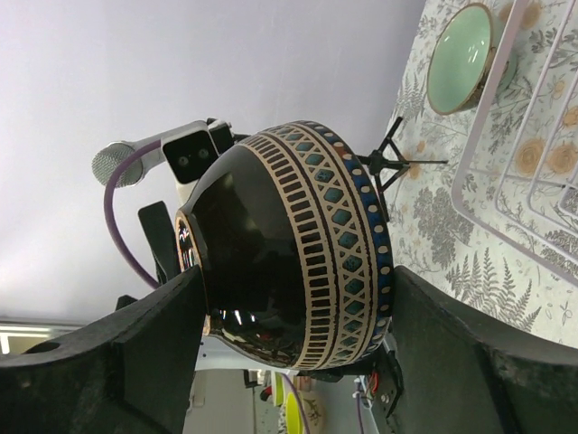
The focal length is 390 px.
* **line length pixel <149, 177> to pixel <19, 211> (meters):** 0.276
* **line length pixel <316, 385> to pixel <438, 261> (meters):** 0.550
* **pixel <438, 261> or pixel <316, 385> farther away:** pixel <316, 385>
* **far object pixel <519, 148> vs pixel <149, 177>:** pixel <149, 177>
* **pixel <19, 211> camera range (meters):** 0.811
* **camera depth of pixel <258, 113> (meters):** 0.772
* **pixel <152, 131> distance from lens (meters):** 0.766
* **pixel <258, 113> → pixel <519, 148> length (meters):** 0.491
